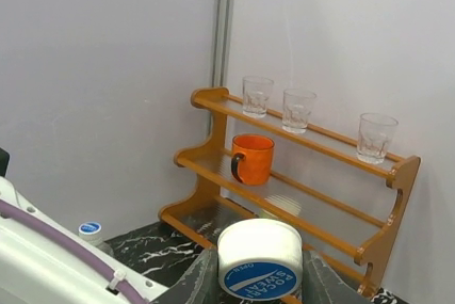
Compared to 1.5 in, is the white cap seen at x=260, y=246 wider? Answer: no
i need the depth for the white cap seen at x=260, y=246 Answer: about 13.0 cm
